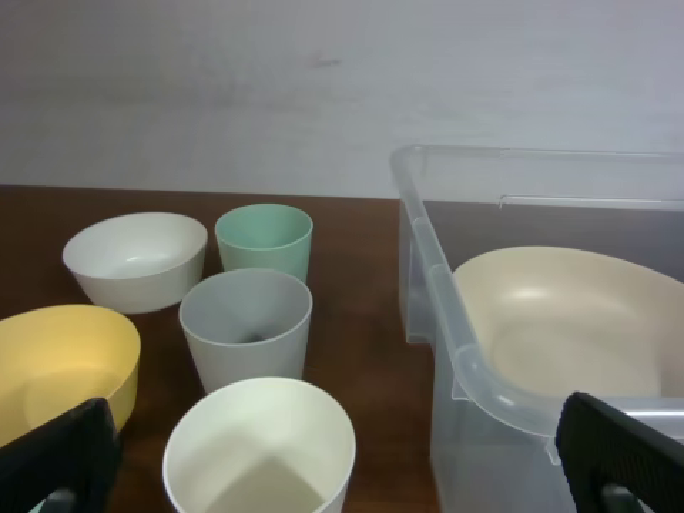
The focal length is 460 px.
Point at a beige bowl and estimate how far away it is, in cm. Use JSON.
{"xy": [590, 327], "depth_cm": 35.7}
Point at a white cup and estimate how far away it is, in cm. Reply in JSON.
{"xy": [261, 442], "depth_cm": 23.2}
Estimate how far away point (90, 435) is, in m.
0.085
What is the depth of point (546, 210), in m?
0.401
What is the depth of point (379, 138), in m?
0.597
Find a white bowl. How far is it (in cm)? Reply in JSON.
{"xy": [134, 255], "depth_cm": 45.1}
